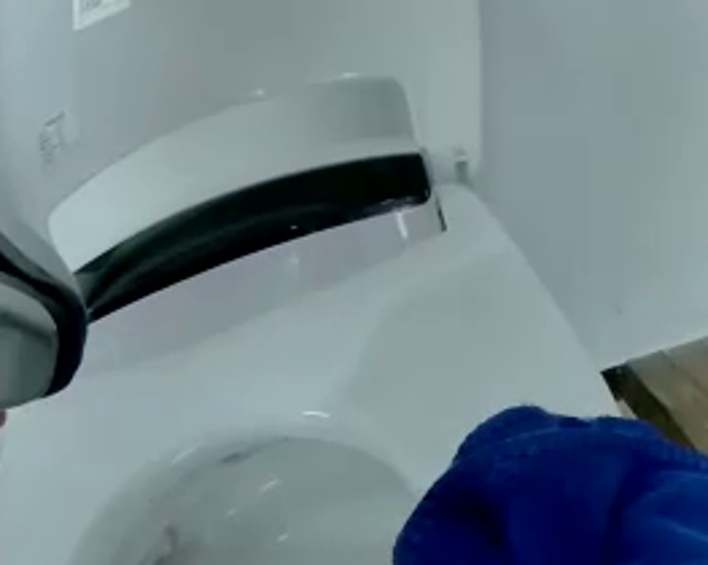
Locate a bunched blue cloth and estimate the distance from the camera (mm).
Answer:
[588, 523], 76 mm

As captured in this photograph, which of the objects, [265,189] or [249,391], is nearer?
[249,391]

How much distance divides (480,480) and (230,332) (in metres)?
0.21

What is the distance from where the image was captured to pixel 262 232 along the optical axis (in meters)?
0.28

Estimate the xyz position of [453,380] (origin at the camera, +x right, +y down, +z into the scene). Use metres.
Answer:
(0.044, 0.045, 0.184)

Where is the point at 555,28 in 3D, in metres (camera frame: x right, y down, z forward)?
(0.189, -0.300, 0.412)

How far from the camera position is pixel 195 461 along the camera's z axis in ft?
0.80

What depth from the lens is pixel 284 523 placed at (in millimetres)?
343

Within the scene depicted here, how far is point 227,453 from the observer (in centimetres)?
24.5

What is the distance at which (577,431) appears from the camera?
93 millimetres

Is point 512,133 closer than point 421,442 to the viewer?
No

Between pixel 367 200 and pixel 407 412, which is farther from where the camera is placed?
pixel 367 200

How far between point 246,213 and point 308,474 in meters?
0.20

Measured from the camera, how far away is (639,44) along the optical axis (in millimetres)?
401

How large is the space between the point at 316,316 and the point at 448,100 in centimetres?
17.8

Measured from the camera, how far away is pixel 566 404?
0.14 meters

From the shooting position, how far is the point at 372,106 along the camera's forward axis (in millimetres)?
331

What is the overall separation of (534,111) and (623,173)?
15.0 cm
